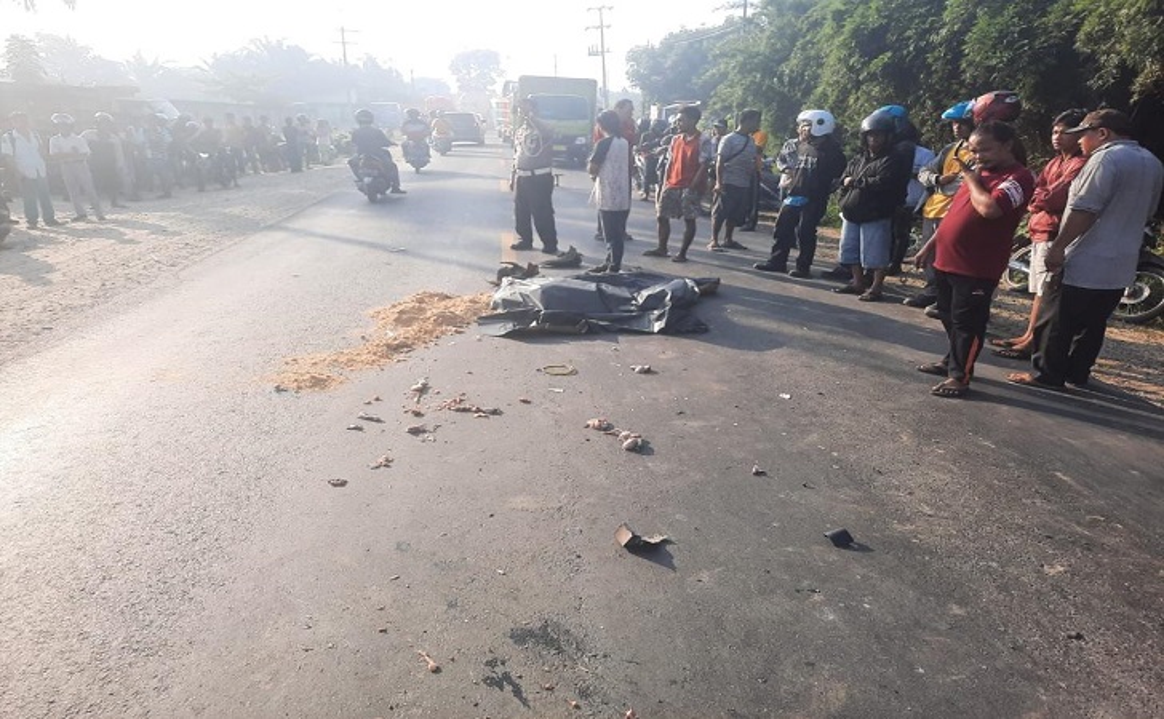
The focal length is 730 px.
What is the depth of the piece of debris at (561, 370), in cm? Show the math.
Edges: (540, 370), (577, 370)
Actual size ≈ 27.5 cm
Size in the image = 577 − 540 = 37 px
Depth = focal length × actual size / size in the image = 730 × 27.5 / 37 = 542.6 cm
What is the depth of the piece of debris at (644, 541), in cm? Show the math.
Edges: (617, 527), (671, 543)
Actual size ≈ 24.5 cm
Size in the image = √((671 − 617)² + (543 − 527)²) = 56 px
Depth = focal length × actual size / size in the image = 730 × 24.5 / 56 = 319.4 cm
